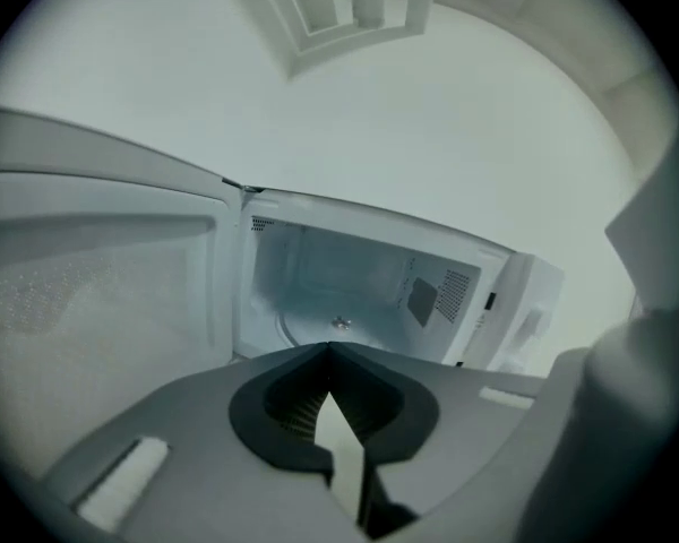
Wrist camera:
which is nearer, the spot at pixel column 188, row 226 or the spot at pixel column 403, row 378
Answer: The spot at pixel column 403, row 378
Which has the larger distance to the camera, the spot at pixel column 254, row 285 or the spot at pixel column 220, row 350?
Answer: The spot at pixel column 254, row 285
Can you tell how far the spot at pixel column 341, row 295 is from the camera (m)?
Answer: 0.457 meters
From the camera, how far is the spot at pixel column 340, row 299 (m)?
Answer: 0.441 meters
